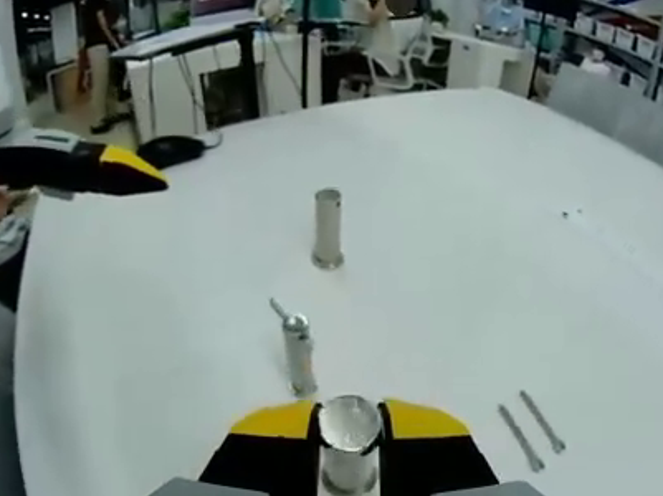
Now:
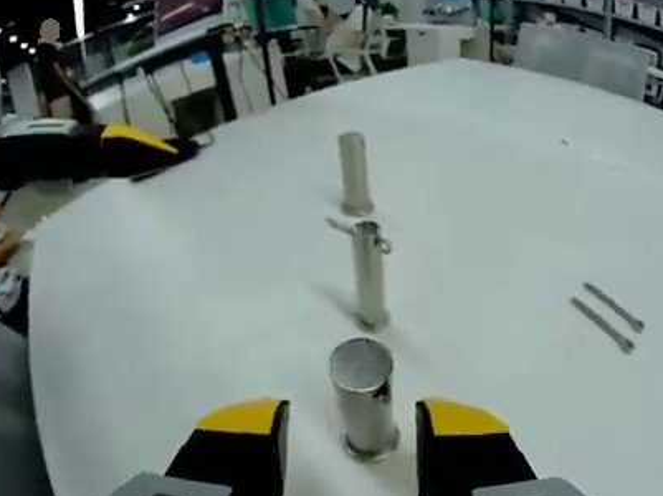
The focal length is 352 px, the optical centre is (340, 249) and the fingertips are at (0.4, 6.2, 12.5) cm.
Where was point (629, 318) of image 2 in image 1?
[552, 436]
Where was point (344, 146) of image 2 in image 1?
[320, 205]
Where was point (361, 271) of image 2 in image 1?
[289, 356]
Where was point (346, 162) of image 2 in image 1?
[320, 220]
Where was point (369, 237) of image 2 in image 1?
[297, 335]
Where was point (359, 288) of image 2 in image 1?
[289, 366]
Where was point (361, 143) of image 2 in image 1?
[337, 204]
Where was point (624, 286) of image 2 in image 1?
[562, 399]
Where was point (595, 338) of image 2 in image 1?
[511, 450]
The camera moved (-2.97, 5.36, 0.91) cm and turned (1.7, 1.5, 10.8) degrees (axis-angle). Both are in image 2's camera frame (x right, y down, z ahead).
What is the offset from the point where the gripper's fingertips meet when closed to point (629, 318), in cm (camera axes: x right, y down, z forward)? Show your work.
Same point in image 1: (552, 436)
Lens distortion: too large to triangulate
Depth ≈ 16.1 cm
Right of the camera ≈ 18.0 cm
Down from the camera ≈ 4.3 cm
From the fingertips = (right, down, depth) - fingertips = (18.0, 4.3, 16.1) - (0.4, 6.2, 12.5) = (17.6, -1.9, 3.6) cm
Between the fingers? no
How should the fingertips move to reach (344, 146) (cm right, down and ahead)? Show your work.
Same point in image 1: (320, 205)
Lens distortion: small
Corrected for the turn = (320, 205) rotated by (-1.7, -1.5, -10.8) degrees = (304, 221)
Disparity in y = 221 - 146 = 75 px
Pixels from centre = 221 - 249 = -28 px
Depth = (focal length * move down - pixels from centre * move ahead) / disparity = (352 * 5.36 - (-28) * 0.91) / 75 = (1886.72 - (-25.48)) / 75 = 1912.2 / 75 = 25.5 cm
Right of the camera ≈ 0.3 cm
Down from the camera ≈ -7.7 cm
From the fingertips = (right, down, depth) - fingertips = (0.3, -7.7, 25.5) - (0.4, 6.2, 12.5) = (-0.1, -13.9, 13.0) cm
Between the fingers? no
